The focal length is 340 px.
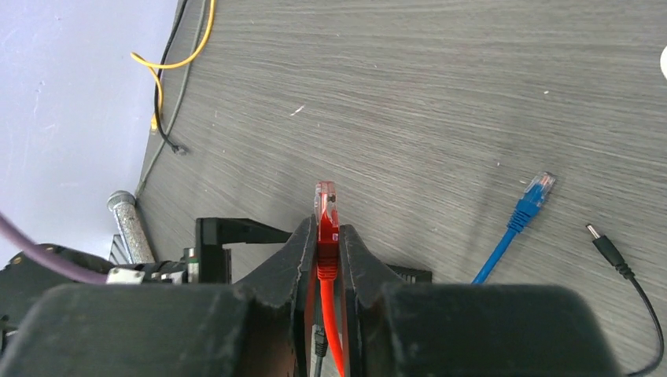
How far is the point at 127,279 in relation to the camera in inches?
10.86

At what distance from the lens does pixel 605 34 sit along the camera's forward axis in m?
0.216

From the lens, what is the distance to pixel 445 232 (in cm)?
27.6

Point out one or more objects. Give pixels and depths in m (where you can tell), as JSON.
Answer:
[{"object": "barrel jack", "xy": [606, 250], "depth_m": 0.203}, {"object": "red plug", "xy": [326, 212], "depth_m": 0.137}, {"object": "loose blue cable", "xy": [535, 193]}]

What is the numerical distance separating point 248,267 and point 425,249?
0.252 meters

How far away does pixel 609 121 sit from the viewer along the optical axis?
0.212 meters

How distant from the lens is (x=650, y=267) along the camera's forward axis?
7.69 inches

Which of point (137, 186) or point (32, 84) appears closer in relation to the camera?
point (32, 84)

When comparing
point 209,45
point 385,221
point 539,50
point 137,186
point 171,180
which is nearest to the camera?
point 539,50

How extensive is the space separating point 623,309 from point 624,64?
15.0 cm

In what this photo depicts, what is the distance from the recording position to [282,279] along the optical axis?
83 mm

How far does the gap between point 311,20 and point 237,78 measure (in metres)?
0.153

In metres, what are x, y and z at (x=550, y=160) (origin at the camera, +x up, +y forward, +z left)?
(0.020, 0.231, -0.148)

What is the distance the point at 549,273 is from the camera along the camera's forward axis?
0.746 feet

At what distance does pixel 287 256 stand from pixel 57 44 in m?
0.730

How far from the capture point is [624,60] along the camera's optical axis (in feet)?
0.686

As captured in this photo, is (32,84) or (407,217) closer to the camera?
(407,217)

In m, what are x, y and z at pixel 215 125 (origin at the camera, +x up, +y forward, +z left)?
(0.099, 0.522, 0.184)
